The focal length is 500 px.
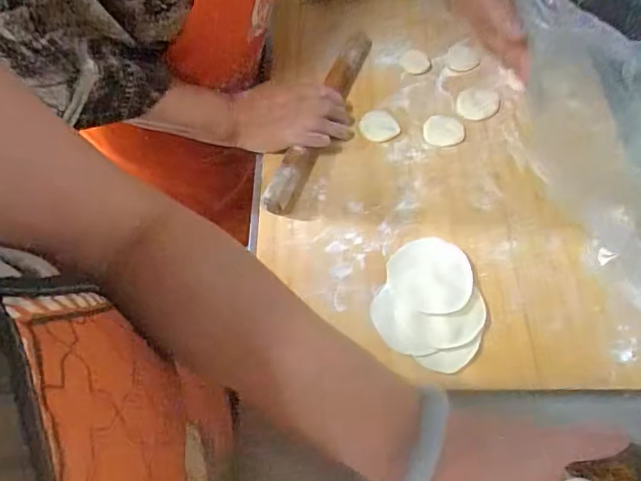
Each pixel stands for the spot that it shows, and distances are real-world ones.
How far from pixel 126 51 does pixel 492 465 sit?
45.4cm

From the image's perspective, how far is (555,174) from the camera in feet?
1.802

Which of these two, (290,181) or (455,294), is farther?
(290,181)

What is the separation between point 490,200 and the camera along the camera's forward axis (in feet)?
1.776

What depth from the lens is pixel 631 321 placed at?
463mm

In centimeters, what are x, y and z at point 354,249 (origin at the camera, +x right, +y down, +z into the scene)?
(3.5, 1.0, 51.5)

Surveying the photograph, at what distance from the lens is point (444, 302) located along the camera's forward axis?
469 mm

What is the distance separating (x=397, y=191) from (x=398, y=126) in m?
0.089

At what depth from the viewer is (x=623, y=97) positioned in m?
0.568

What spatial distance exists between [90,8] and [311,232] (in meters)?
0.281

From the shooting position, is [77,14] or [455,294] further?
[455,294]

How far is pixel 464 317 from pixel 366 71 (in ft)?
1.107

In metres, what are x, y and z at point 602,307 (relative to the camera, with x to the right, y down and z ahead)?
(0.268, 0.063, 0.474)

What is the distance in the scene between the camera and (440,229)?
0.523m

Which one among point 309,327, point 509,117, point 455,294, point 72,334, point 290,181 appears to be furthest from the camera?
point 509,117

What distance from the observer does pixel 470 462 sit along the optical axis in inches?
11.55

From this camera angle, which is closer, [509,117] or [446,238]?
[446,238]

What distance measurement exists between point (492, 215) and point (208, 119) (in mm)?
326

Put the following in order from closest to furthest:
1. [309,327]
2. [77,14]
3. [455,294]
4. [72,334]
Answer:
[72,334]
[309,327]
[77,14]
[455,294]

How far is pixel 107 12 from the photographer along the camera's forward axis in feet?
1.405

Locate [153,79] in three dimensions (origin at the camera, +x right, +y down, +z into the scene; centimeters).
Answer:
(-16.7, -16.1, 49.9)

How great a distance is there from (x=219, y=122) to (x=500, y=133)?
1.064ft

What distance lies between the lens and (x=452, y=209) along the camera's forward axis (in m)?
0.535
